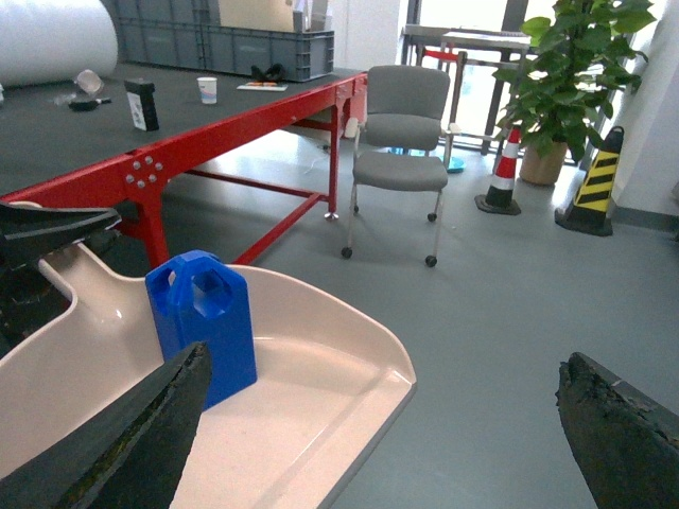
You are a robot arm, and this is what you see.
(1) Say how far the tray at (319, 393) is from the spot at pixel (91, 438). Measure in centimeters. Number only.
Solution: 22.0
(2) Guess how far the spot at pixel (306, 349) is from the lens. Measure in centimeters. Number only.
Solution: 30.8
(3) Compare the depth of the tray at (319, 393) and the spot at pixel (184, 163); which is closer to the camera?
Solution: tray at (319, 393)
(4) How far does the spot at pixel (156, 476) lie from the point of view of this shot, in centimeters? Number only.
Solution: 7.7
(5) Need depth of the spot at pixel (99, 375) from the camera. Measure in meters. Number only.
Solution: 0.259
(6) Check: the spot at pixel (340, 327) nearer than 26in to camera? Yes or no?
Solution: Yes
